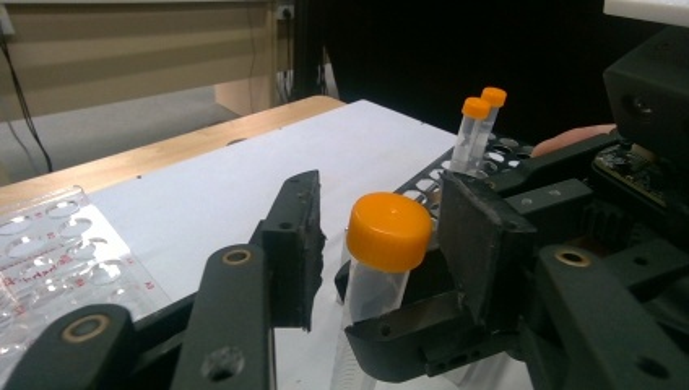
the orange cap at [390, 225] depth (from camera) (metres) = 0.09
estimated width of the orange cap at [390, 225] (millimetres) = 20
